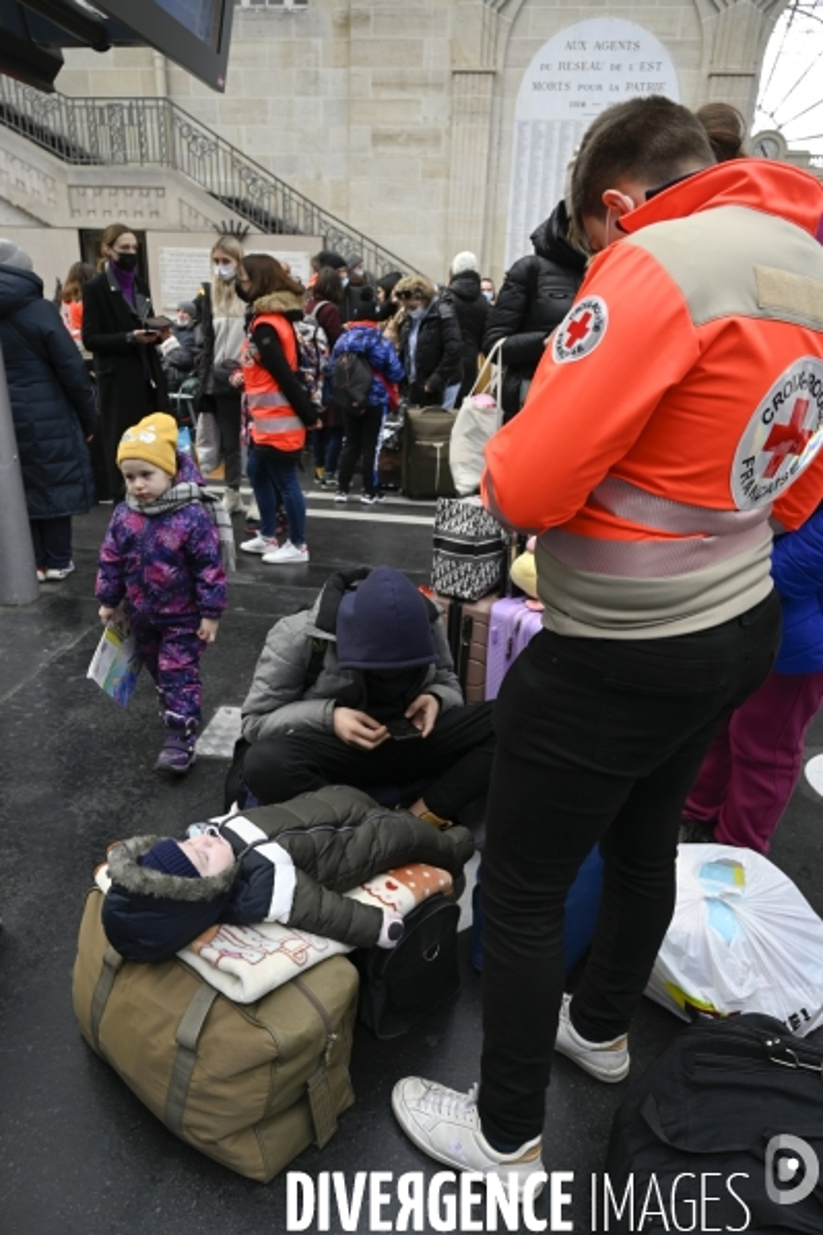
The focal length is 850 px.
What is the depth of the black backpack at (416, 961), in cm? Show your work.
Edges: (451, 897), (378, 1038)
Real size ~ 37.2 cm
Size in the image = sqrt((451 - 378)**2 + (1038 - 897)**2) = 159 px
Depth = focal length * real size / size in the image = 850 * 37.2 / 159 = 198.9 cm
